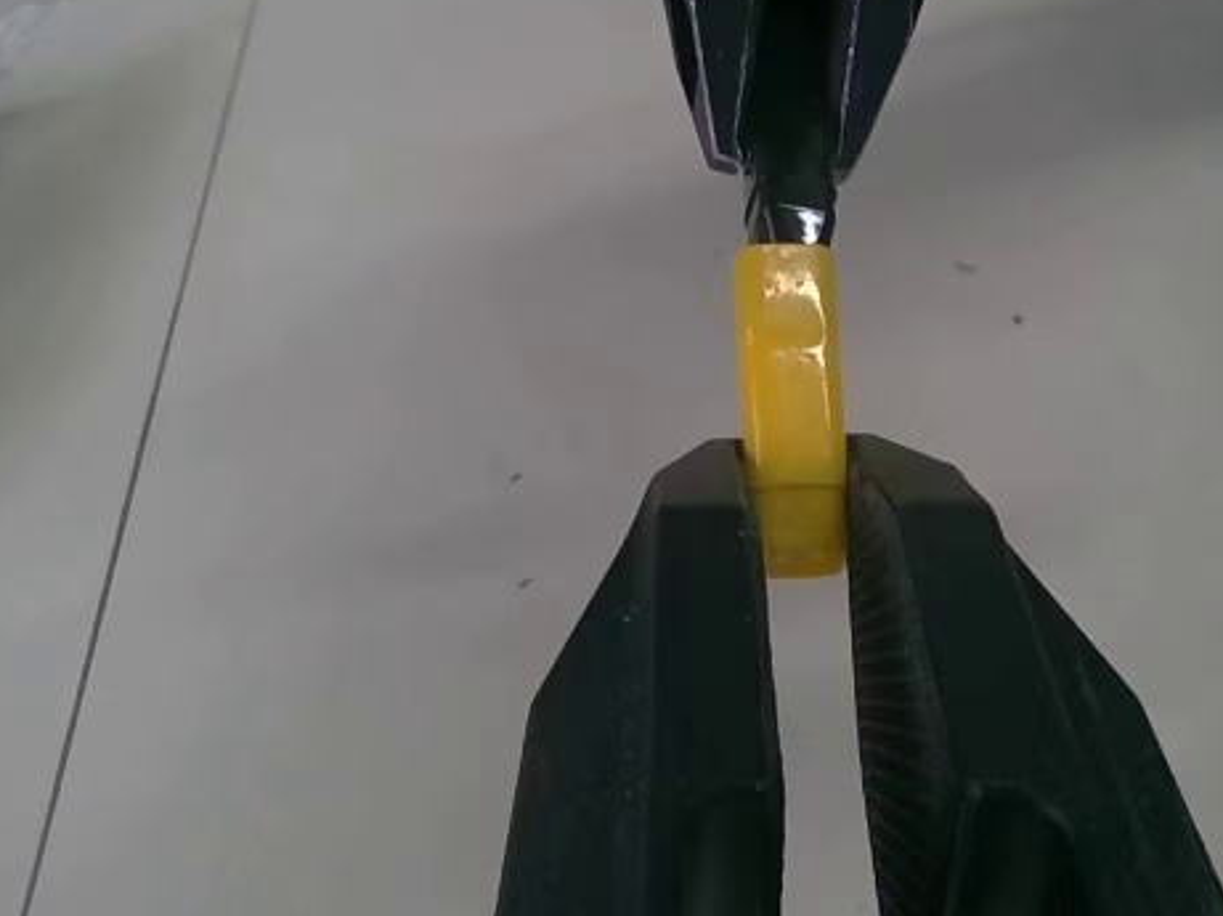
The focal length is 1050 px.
the cap len - 0.034 meters.
the cap est. width - 0.010 meters.
camera-to-cap distance - 0.103 meters.
